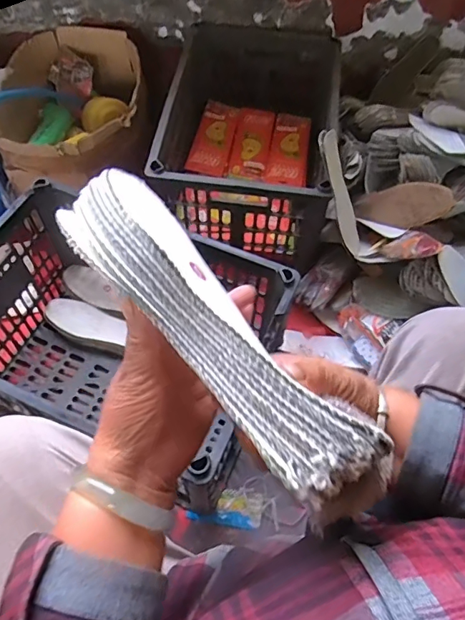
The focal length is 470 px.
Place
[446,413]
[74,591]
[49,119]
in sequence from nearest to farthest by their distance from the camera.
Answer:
[74,591] → [446,413] → [49,119]

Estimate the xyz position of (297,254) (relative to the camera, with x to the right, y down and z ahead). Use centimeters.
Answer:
(14.3, -12.1, 102.6)

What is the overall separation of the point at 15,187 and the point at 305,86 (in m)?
0.726

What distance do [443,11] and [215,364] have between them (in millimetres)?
1298

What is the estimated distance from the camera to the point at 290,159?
1.148 m

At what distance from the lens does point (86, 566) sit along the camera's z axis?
26.0cm

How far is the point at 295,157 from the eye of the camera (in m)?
1.154

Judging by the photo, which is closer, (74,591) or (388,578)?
(388,578)

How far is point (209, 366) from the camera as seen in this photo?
0.255 meters

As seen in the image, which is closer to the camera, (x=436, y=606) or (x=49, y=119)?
(x=436, y=606)

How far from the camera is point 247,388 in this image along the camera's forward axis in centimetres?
24.6

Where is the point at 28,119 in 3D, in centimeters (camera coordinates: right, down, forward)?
(-45.9, -43.0, 105.6)

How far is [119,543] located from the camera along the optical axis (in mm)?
276

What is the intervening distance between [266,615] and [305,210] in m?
0.752

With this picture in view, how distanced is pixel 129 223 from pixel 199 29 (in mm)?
1031

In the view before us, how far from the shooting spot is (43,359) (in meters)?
0.930

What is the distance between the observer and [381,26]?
1148 mm

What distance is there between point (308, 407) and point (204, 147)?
102.7cm

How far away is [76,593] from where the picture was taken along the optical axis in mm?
255

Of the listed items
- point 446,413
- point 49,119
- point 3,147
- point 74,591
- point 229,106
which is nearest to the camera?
point 74,591

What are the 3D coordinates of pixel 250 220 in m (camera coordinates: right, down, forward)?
(0.035, -0.179, 0.939)

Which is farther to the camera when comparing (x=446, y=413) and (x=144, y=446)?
(x=446, y=413)

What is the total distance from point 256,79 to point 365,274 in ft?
1.986
